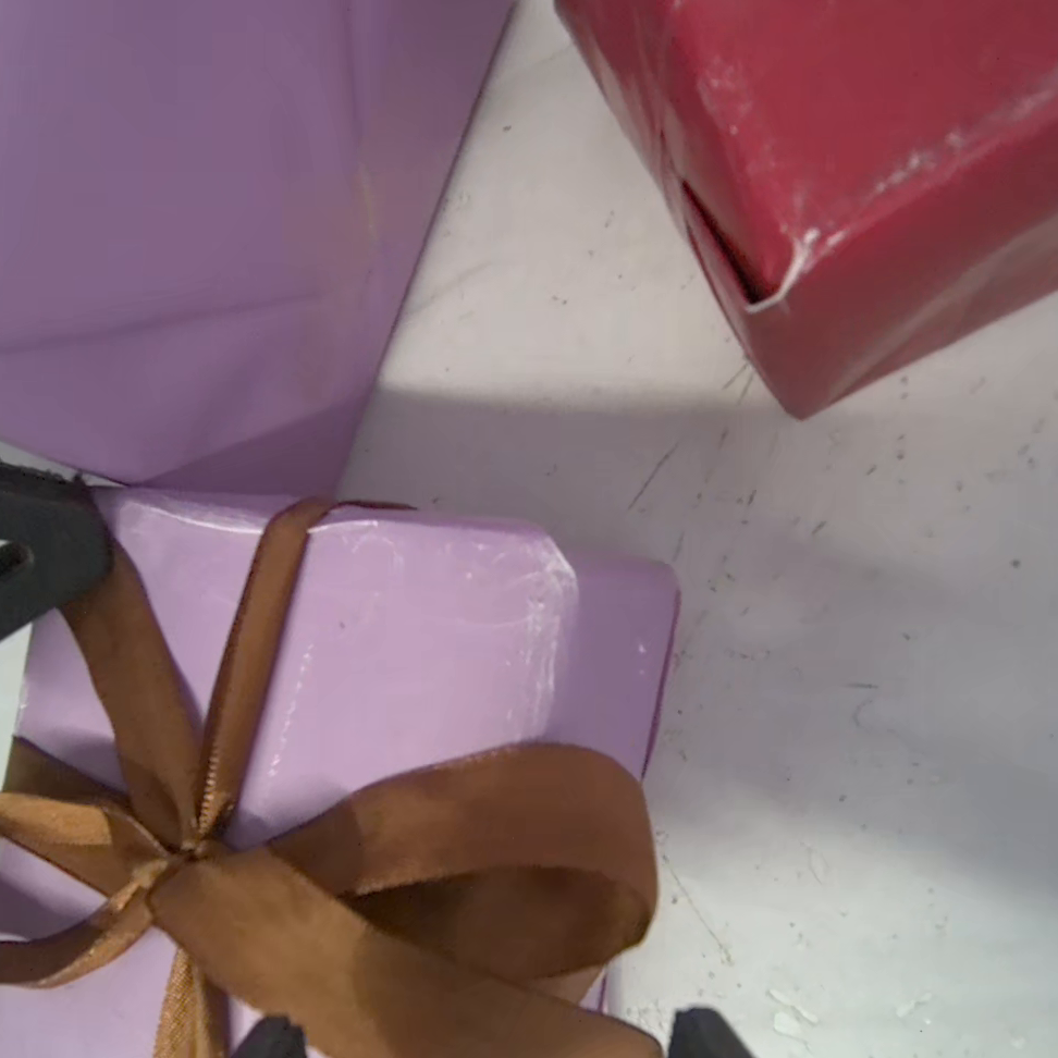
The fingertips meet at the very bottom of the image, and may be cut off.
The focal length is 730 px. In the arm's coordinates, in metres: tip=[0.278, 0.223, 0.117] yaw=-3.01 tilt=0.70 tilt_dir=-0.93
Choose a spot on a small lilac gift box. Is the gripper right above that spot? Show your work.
Small lilac gift box: at (465, 639)
Spot straight below the gripper: (532, 1003)
Error right in the image ≈ -0.013 m
Error up in the image ≈ 0.054 m
Image right, in the arm's axes = (cos(yaw), sin(yaw)) = (cos(-3.01), sin(-3.01)) = (-0.991, -0.131)
Image up, in the arm's axes = (-sin(yaw), cos(yaw)) = (0.131, -0.991)
Move = error right · image right + error up · image up = -0.013 · (-0.991, -0.131) + 0.054 · (0.131, -0.991) = (0.020, -0.052) m
Goal = tip + move = (0.278, 0.223) + (0.020, -0.052) = (0.298, 0.171) m
Distance to move = √(0.020² + (-0.052)²) = 0.056 m
Lined up (within 0.02 m)? 0.056 ≥ 0.02, so no
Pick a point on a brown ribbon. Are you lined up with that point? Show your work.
Brown ribbon: at (421, 925)
Spot straight below the gripper: (532, 1003)
Error right in the image ≈ -0.020 m
Error up in the image ≈ 0.009 m
Image right, in the arm's axes = (cos(yaw), sin(yaw)) = (cos(-3.01), sin(-3.01)) = (-0.991, -0.131)
Image up, in the arm's axes = (-sin(yaw), cos(yaw)) = (0.131, -0.991)
Move = error right · image right + error up · image up = -0.020 · (-0.991, -0.131) + 0.009 · (0.131, -0.991) = (0.021, -0.006) m
Goal = tip + move = (0.278, 0.223) + (0.021, -0.006) = (0.299, 0.217) m
Distance to move = √(0.021² + (-0.006)²) = 0.022 m
Lined up (within 0.02 m)? 0.022 ≥ 0.02, so no
